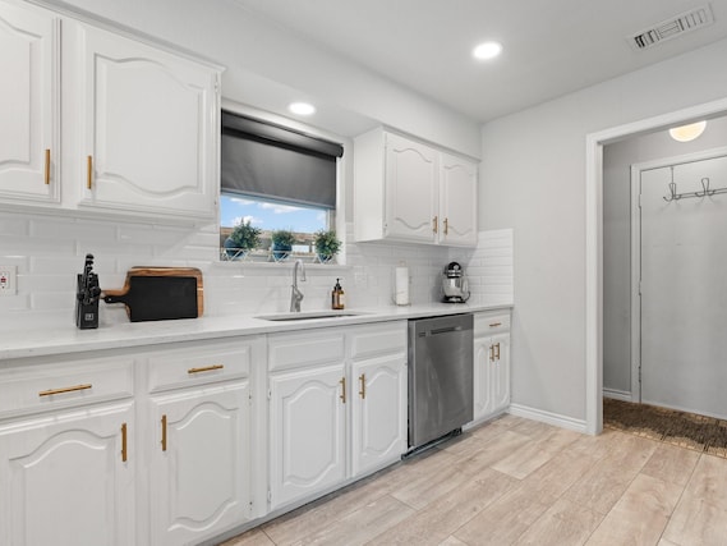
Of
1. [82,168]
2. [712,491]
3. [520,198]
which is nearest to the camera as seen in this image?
[82,168]

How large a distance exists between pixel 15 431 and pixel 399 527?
4.96ft

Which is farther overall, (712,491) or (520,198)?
(520,198)

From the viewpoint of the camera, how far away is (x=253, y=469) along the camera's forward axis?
1.77 metres

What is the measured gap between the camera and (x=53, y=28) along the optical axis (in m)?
1.56

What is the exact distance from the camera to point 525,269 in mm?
3230

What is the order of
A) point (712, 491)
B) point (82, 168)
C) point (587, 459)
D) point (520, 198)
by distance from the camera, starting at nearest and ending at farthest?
point (82, 168)
point (712, 491)
point (587, 459)
point (520, 198)

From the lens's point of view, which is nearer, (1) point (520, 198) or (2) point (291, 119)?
(2) point (291, 119)

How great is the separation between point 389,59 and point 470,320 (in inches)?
71.6

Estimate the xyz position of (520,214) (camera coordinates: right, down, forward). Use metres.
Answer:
(1.31, -0.49, 3.26)

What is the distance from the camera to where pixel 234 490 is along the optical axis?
1.70 m

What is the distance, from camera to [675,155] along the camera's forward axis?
329 centimetres

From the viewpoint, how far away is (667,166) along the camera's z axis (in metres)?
3.32

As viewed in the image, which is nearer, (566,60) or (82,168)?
(82,168)

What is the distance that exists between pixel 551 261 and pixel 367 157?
5.38 feet

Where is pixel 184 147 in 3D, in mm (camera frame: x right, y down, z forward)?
(-826, -580, 1869)

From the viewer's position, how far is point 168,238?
6.93 ft

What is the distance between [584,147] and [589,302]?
45.0 inches

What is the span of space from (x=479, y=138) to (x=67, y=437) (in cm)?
344

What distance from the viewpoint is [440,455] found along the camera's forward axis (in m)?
2.52

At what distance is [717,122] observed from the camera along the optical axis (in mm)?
3076

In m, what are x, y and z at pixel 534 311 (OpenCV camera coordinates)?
(1.39, 0.31, 3.17)

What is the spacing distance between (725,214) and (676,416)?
1664 millimetres
